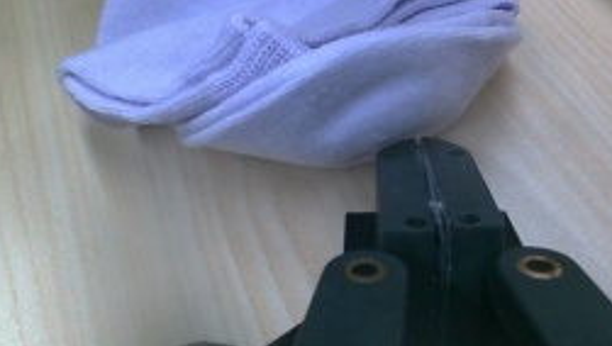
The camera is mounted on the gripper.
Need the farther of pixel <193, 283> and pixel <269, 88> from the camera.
Pixel <193, 283>, I'd say.
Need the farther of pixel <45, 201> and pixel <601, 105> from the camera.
Pixel <45, 201>, I'd say.
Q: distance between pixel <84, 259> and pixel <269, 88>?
Best guess: 2.6 inches.
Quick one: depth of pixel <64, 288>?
It's 4.8 inches away.
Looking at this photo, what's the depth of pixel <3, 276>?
Roughly 5.0 inches.
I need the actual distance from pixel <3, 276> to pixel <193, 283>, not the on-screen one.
Just about 1.8 inches.
